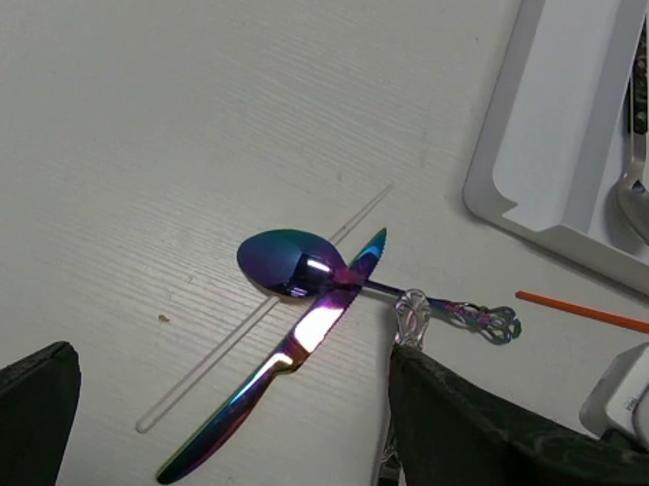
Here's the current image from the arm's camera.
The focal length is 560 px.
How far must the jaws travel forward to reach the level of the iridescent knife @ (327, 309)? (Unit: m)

0.14 m along the approach axis.

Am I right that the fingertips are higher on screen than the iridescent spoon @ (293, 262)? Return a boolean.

False.

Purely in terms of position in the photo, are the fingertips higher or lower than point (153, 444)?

The fingertips are higher in the photo.

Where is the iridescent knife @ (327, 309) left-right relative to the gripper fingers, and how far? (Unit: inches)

Probably 2 in to the right.

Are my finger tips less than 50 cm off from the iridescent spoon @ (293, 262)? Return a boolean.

True

